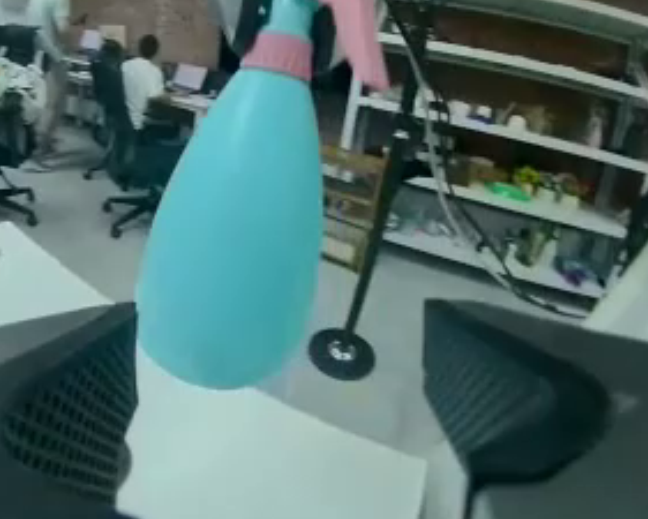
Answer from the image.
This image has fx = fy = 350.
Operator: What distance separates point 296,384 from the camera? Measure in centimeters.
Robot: 153.5 cm
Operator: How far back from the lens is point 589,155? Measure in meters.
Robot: 1.972 m
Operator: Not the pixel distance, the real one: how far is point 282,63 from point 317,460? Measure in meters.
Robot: 0.428 m
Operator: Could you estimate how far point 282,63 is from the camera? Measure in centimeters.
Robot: 10.9 cm
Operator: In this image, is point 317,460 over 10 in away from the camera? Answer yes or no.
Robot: yes
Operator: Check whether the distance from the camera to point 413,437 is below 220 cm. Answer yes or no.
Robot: yes
